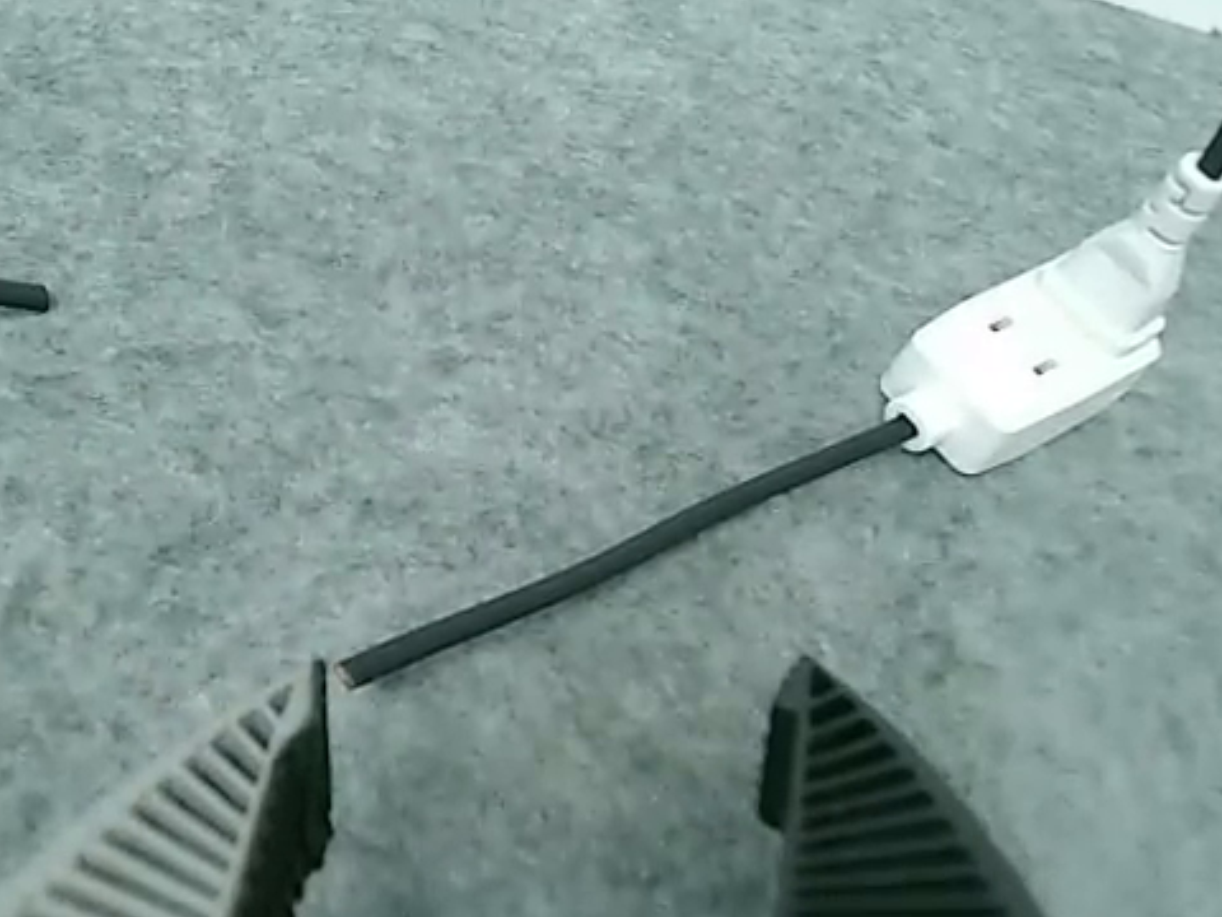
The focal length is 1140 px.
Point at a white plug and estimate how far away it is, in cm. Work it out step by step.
Location: (1045, 347)
Edges: (1040, 265), (1122, 391)
Size in pixels = √((1122 - 1040)² + (391 - 265)²) = 150 px
True size ≈ 2.9 cm
Depth = focal length · true size / size in pixels = 1140 · 2.9 / 150 = 22.0 cm
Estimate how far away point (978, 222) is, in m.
0.279
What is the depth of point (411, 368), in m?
0.218
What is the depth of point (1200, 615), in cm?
21.9
